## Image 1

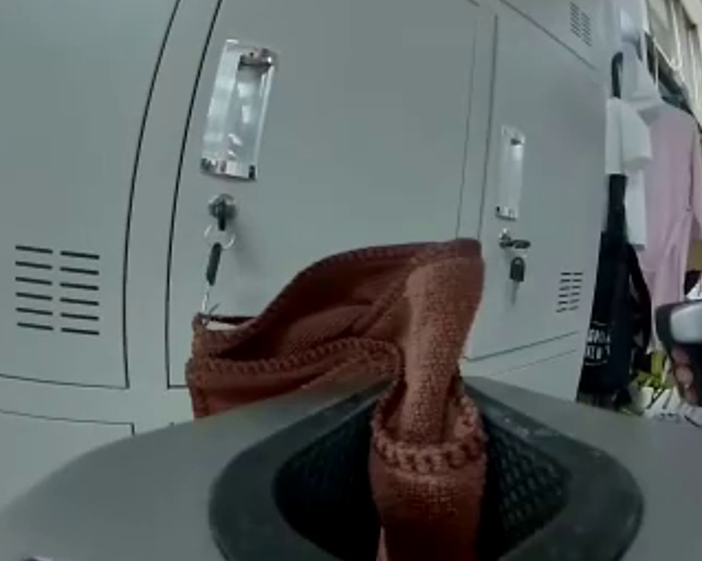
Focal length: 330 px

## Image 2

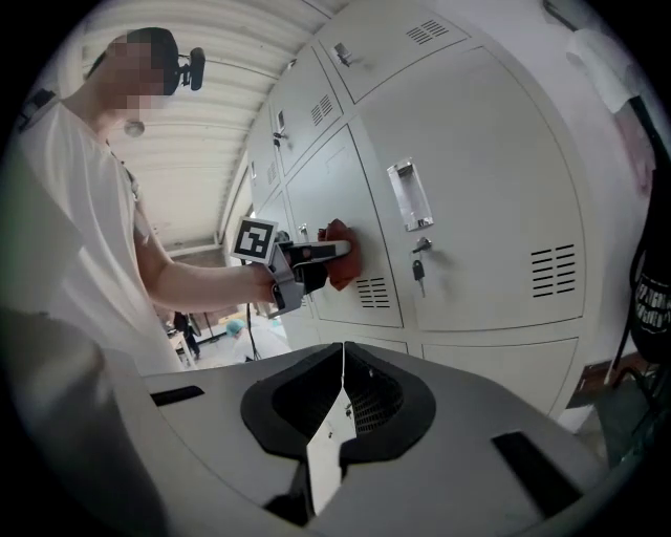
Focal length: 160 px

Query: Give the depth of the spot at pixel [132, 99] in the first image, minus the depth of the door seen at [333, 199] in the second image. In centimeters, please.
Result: -11.8 centimetres
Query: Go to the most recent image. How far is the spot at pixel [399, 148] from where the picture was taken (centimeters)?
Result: 20.3 centimetres
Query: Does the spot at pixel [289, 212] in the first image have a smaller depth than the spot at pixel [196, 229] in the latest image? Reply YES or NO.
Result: YES
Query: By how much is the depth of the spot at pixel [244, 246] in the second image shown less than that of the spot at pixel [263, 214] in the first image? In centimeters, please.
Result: 4.7 centimetres
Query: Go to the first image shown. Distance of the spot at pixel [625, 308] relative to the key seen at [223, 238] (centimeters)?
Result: 103.2 centimetres
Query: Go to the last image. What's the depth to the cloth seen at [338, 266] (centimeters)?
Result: 27.9 centimetres
